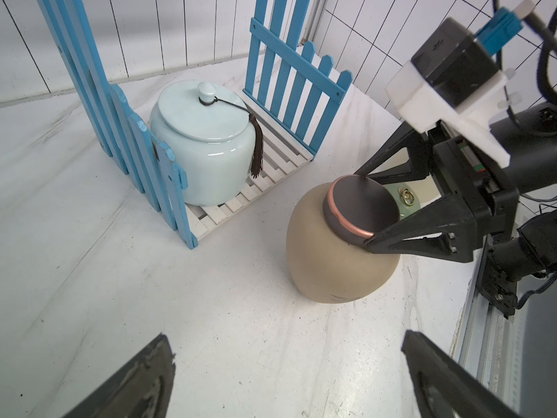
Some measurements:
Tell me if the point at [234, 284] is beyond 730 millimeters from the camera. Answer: no
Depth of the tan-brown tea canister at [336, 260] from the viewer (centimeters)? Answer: 20.9 centimeters
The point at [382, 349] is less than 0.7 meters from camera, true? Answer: yes
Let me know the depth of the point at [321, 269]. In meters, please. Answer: 0.215 meters
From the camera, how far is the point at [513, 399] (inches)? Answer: 13.0 inches
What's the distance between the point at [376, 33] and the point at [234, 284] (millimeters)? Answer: 721 millimeters
